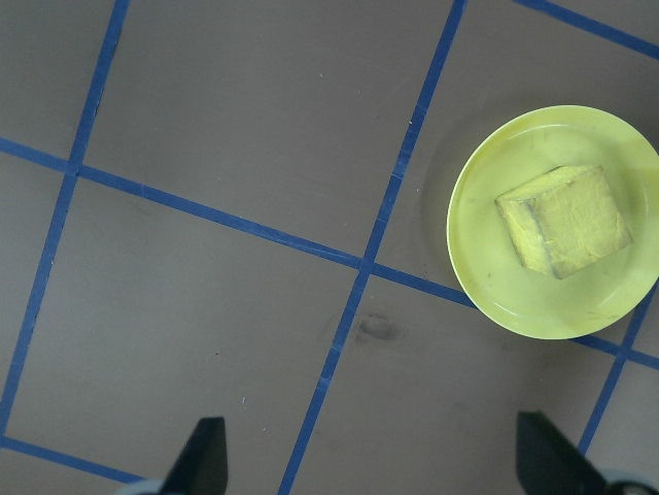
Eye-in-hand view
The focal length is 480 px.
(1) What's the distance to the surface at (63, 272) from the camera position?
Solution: Around 38.0cm
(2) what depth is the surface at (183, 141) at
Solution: Around 37.2cm
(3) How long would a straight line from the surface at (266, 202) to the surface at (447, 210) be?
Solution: Around 14.7cm
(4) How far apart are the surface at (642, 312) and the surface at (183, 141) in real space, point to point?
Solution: Around 40.7cm
